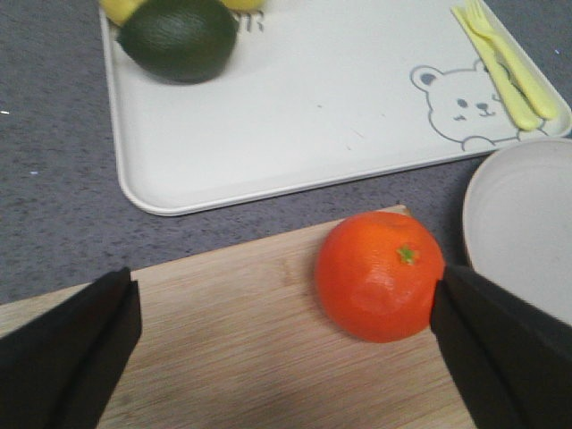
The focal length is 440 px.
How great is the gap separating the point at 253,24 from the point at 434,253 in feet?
0.94

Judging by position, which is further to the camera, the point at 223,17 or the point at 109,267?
the point at 223,17

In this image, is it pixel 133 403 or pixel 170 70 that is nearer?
pixel 133 403

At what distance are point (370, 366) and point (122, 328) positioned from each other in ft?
0.61

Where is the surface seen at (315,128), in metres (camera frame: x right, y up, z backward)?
(0.023, 0.053, -0.352)

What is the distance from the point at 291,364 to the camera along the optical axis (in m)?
0.24

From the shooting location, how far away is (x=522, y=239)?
0.32 meters

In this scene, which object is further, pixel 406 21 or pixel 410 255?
pixel 406 21

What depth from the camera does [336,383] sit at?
0.24m

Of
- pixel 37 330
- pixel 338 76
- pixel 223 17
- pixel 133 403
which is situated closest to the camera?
pixel 37 330

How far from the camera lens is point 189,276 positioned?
0.845ft

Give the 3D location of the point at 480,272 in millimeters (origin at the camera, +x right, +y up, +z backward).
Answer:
(127, -51, -290)

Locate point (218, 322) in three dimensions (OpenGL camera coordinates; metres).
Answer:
(-0.038, -0.072, -0.248)

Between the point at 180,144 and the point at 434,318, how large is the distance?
0.26 meters

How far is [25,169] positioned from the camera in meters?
0.30

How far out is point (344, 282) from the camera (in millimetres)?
226

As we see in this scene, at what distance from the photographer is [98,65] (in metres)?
0.36

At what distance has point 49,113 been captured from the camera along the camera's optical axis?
12.86 inches

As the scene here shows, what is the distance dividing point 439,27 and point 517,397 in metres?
0.45

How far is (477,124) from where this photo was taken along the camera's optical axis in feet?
1.24

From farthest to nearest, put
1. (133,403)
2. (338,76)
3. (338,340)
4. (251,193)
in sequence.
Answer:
(338,76) → (251,193) → (338,340) → (133,403)

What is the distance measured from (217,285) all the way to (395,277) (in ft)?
0.34
